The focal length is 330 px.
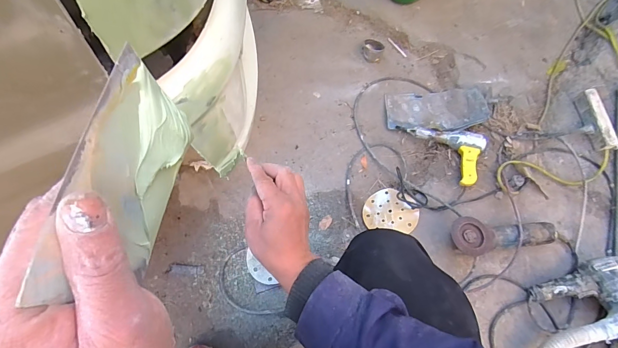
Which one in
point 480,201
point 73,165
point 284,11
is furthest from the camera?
point 284,11

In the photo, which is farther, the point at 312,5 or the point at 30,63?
the point at 312,5

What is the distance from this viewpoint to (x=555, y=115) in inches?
38.58

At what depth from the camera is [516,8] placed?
1199mm

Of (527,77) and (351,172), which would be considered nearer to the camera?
(351,172)

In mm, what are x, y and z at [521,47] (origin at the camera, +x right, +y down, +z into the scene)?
(718, -426, 1112)

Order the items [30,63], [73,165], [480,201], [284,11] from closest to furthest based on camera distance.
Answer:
1. [73,165]
2. [30,63]
3. [480,201]
4. [284,11]

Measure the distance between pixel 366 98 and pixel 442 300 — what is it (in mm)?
705

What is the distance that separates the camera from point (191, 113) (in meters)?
0.356

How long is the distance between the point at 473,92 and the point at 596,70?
16.65 inches

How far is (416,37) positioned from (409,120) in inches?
13.15

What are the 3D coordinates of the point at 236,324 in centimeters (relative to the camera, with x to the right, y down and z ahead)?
(-17.1, 35.3, 77.4)

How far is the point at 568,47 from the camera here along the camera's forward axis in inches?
44.63

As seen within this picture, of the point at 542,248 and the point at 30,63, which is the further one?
the point at 542,248

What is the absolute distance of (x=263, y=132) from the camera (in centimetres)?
96.4

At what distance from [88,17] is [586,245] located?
1.076 m

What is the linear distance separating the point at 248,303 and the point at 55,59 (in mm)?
683

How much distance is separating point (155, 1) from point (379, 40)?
992 mm

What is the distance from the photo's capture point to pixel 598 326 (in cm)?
68.0

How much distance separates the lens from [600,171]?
907 millimetres

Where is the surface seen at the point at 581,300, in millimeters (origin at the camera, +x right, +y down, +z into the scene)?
(631, 294, 763)

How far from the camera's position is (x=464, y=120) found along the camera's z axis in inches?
37.95

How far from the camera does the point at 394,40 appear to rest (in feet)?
3.687
